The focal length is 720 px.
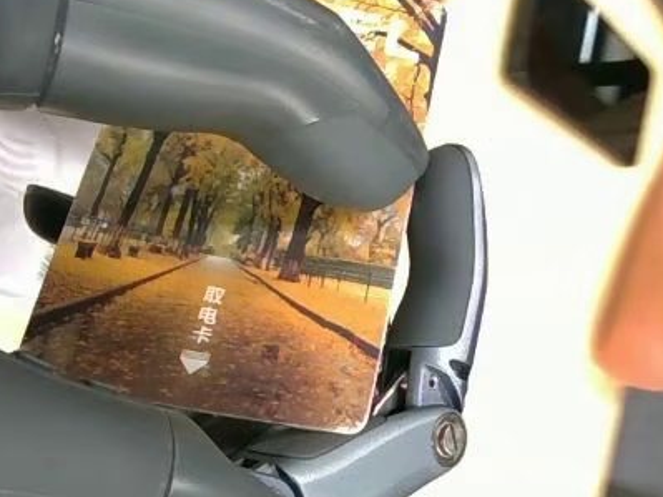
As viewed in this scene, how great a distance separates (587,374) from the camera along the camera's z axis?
1.540 feet

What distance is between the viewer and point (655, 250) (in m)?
0.481

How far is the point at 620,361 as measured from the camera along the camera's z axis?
0.473 meters

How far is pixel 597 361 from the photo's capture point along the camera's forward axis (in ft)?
1.566
